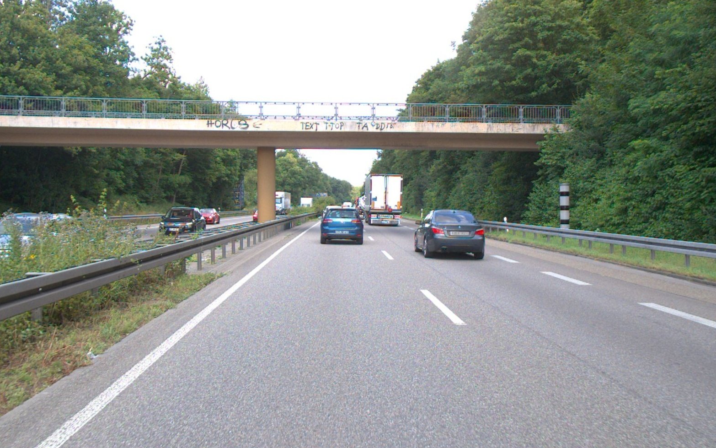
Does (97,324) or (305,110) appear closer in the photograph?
(97,324)

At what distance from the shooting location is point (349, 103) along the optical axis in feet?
136

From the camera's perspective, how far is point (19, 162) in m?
46.9

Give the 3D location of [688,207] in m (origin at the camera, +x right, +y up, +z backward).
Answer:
(10.09, 0.50, -22.75)

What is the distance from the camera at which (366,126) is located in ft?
136

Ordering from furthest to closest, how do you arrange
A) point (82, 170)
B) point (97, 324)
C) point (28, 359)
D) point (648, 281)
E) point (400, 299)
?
point (82, 170) > point (648, 281) > point (400, 299) > point (97, 324) > point (28, 359)

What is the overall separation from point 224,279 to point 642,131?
2247cm

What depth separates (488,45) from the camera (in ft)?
170

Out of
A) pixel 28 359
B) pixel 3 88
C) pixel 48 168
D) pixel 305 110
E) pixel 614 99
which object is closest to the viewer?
pixel 28 359

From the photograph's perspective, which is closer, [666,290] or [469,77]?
[666,290]

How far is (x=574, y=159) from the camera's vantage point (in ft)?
121

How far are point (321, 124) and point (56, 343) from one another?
1349 inches

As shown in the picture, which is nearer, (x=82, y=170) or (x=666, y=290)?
(x=666, y=290)

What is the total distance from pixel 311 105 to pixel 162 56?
34.6 m

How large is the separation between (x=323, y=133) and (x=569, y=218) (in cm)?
1496

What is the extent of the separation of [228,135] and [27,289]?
35.8m

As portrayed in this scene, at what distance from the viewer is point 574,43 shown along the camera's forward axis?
1915 inches

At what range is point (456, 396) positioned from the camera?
6.13 m

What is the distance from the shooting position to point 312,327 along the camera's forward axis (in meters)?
9.39

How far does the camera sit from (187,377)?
647 cm

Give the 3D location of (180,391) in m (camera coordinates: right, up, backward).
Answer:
(-1.48, -1.33, -6.19)

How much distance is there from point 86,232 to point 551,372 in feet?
25.5

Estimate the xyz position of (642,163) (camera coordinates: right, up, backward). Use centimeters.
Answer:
(1055, 214, -2758)
